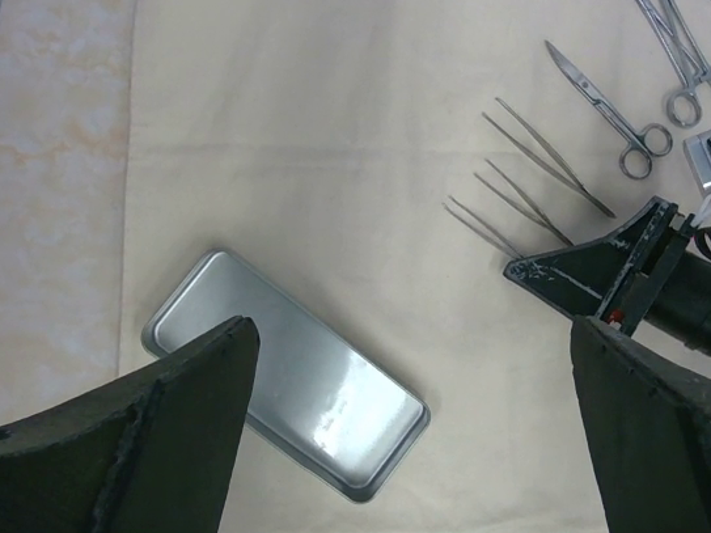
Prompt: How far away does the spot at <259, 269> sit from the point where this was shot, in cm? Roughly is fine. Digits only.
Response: 43

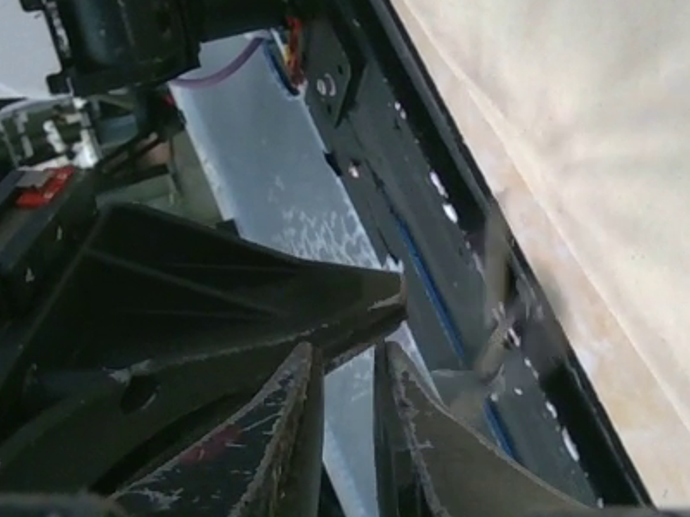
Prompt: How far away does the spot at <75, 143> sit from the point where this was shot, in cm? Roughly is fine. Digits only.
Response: 333

